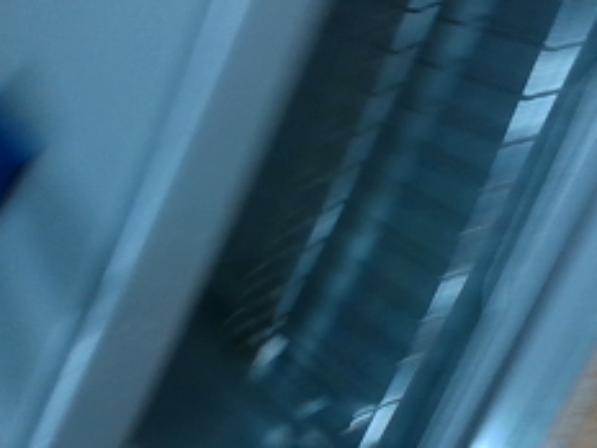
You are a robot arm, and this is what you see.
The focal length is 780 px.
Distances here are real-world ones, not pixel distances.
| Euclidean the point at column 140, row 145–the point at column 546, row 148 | 0.177 m |
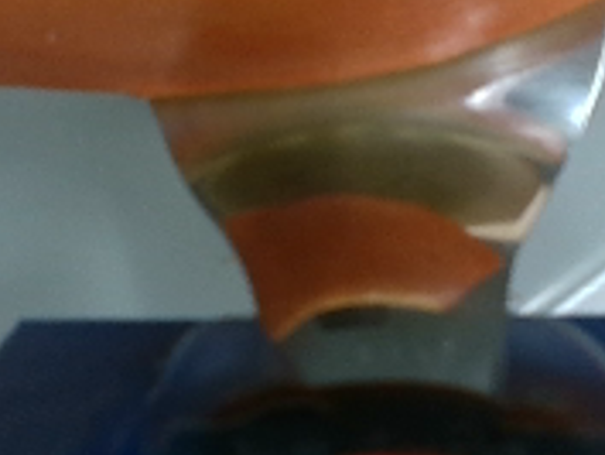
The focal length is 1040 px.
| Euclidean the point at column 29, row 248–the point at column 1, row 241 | 0.004 m |
